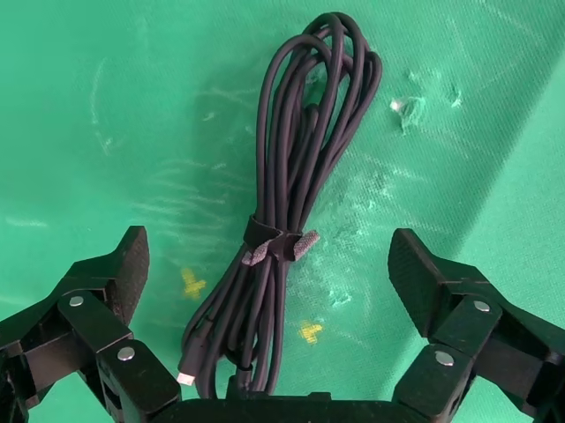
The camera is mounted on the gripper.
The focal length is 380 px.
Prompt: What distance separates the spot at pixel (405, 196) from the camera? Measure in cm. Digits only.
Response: 17.4

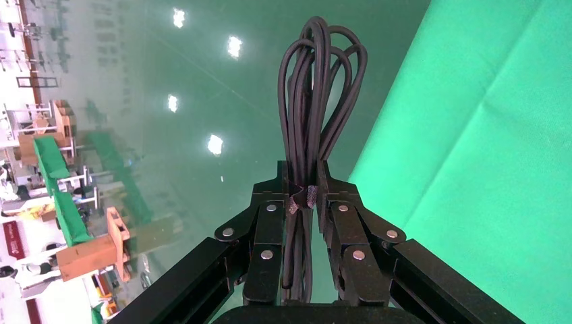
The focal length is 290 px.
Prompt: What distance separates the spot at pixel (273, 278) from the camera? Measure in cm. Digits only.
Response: 8.4

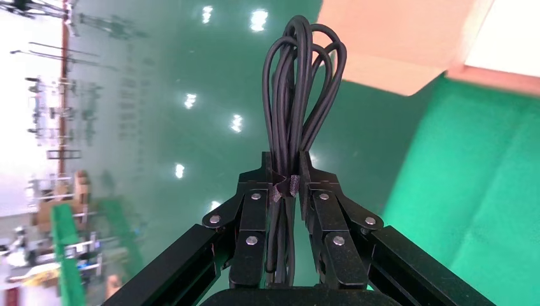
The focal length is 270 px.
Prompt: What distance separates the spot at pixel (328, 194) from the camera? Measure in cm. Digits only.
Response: 12.0

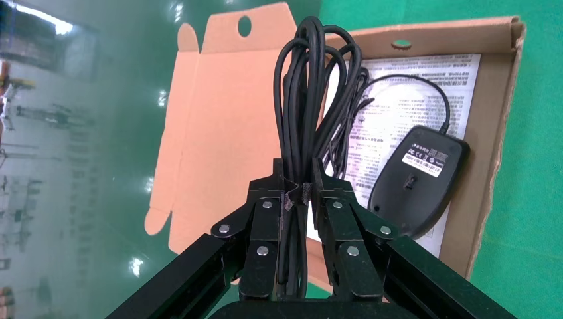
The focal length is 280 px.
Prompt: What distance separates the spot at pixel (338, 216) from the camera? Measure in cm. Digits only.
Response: 11.1

